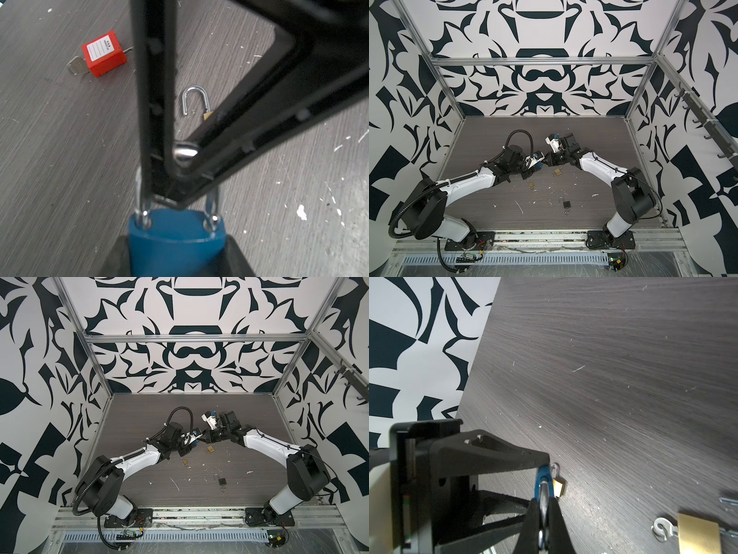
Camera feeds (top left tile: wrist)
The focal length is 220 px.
(1) For this image, is the blue lock at [172, 271] less than 14 centimetres away from the camera?
Solution: yes
(2) how about the red lock at [104, 54], is it farther than 20 centimetres from the camera
Solution: yes
(3) how about the surface at [202, 60], is it farther than 10 centimetres from the camera
Solution: yes
